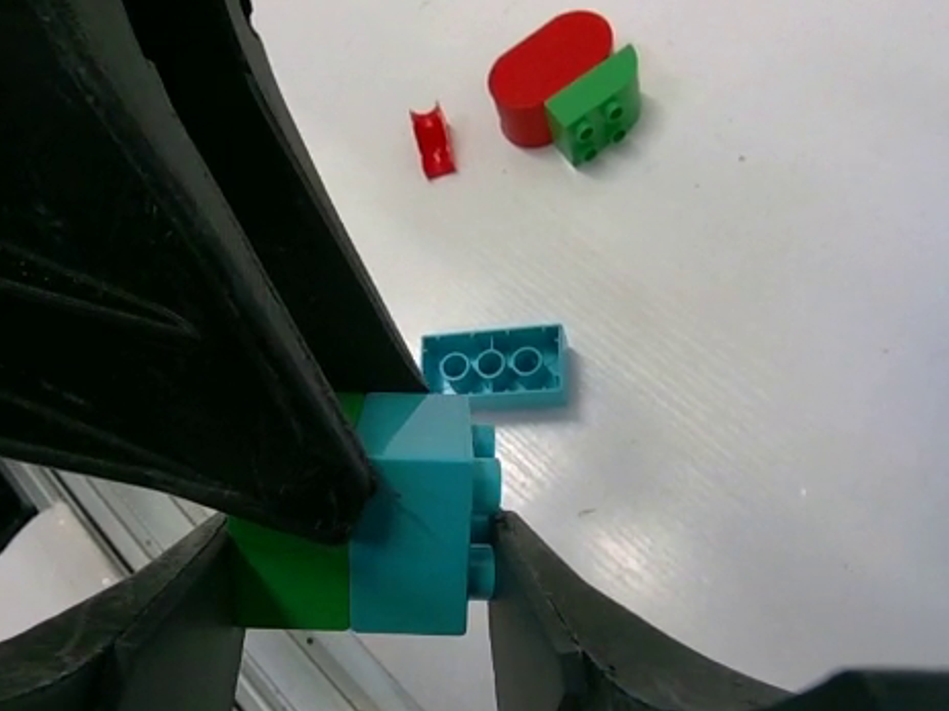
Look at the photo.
> I need the width of the green lego @ [596, 111]. Tell me briefly.
Maybe 1.7 inches.
> Tell me how far into the scene the green lego @ [596, 111] sits, measured from the camera. Tell me briefly.
Close to 14.4 inches.
